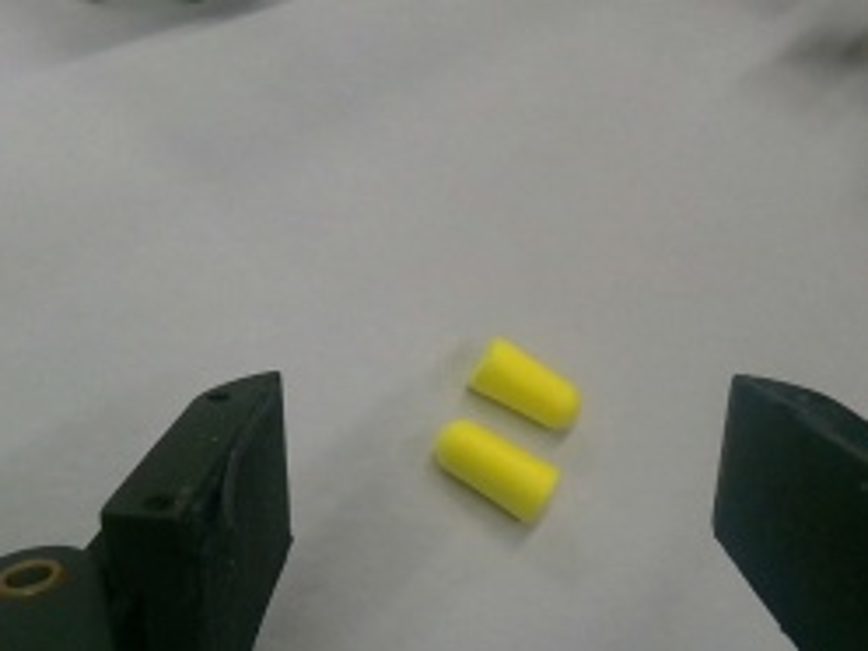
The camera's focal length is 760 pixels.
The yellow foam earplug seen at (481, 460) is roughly 1 centimeter across.
